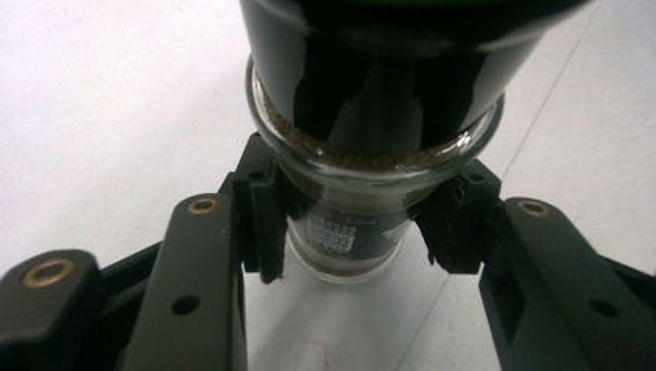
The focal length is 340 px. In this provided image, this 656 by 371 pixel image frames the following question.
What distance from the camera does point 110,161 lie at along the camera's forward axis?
14.6 cm

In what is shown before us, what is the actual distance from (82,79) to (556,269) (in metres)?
0.208

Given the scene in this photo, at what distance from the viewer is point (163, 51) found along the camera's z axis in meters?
0.177

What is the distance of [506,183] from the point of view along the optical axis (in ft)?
0.483

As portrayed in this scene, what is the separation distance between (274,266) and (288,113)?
0.046 metres

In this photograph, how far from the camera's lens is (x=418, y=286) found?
125 mm

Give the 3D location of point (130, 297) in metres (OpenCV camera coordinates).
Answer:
(-0.040, 0.023, 0.068)

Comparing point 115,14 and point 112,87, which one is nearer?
point 112,87

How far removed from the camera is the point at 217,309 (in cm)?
5.3

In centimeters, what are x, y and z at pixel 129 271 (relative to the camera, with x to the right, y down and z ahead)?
(-4.4, 1.9, 7.3)

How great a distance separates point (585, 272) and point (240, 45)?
0.178m

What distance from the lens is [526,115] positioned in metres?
0.165

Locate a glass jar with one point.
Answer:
(364, 164)

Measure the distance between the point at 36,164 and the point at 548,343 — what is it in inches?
7.43

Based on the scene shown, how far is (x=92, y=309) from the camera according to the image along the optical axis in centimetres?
6.1

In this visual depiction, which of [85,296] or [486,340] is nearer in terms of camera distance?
[85,296]

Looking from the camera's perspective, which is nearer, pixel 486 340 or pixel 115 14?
pixel 486 340

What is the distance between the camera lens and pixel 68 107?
0.520 feet
